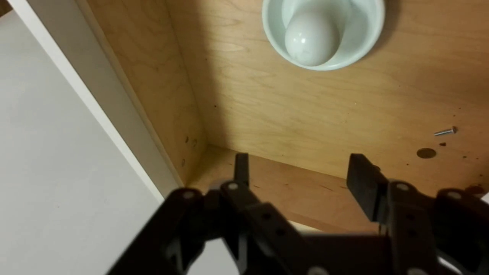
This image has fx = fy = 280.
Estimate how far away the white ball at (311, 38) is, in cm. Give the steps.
Actual size: about 3.8 cm
Edges: (285, 38), (339, 38)
Apparent size = 339 - 285 = 54 px
Distance = focal length * actual size / apparent size = 280 * 3.8 / 54 = 19.7 cm
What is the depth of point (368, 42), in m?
0.222
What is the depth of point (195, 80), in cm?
36.7
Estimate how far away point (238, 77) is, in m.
0.333
